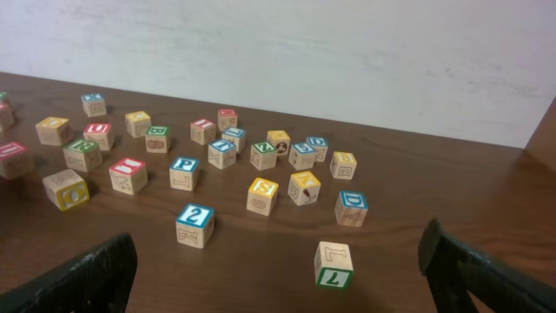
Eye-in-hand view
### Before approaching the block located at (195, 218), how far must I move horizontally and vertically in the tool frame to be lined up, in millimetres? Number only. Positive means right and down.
[-81, 104]

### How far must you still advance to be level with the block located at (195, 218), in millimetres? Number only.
159

